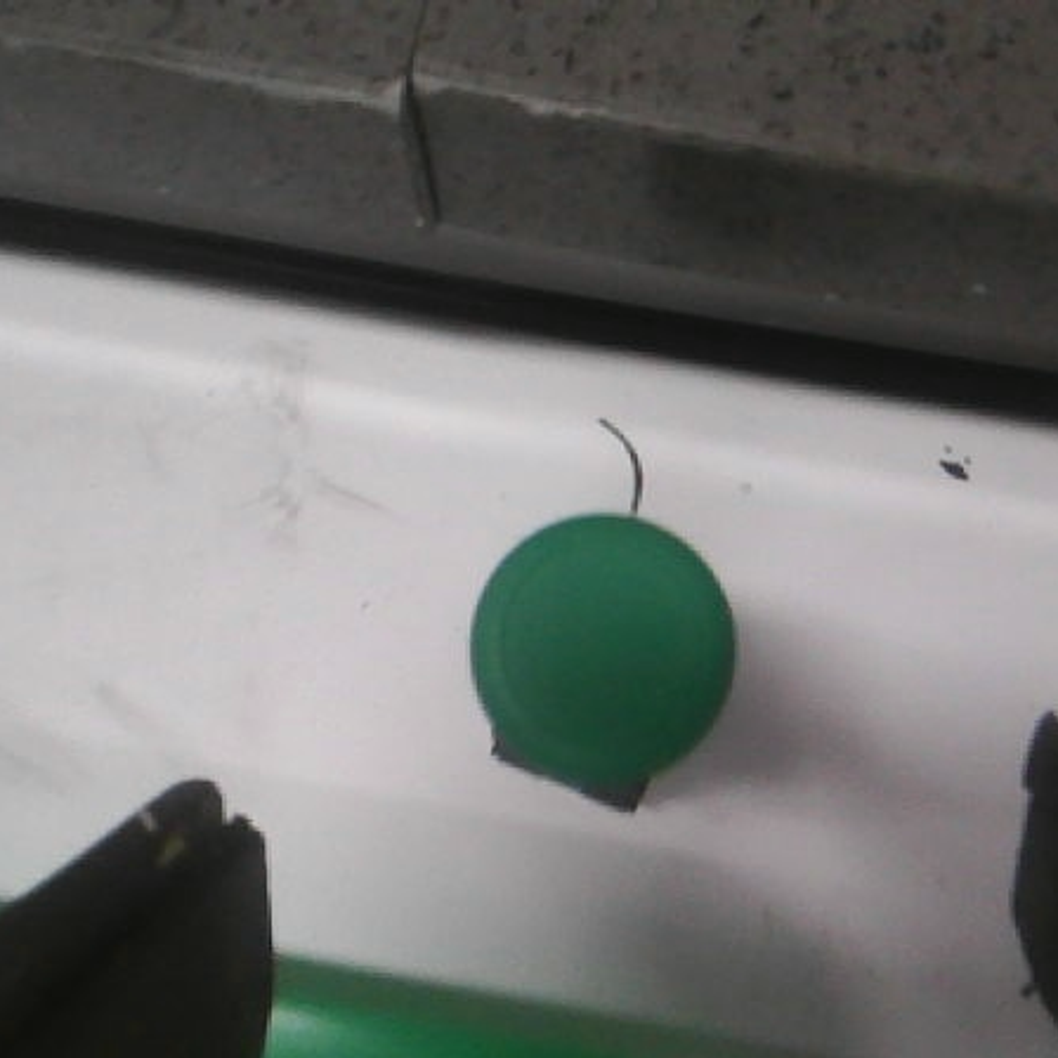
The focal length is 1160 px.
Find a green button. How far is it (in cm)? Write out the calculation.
Pixel: (603, 652)
Edges: (505, 555), (721, 709)
Size in the image = √((721 - 505)² + (709 - 555)²) = 265 px
Actual size ≈ 3.8 cm
Depth = focal length × actual size / size in the image = 1160 × 3.8 / 265 = 16.6 cm
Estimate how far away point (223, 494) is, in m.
0.247
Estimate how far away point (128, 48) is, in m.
0.167
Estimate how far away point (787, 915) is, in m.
0.226
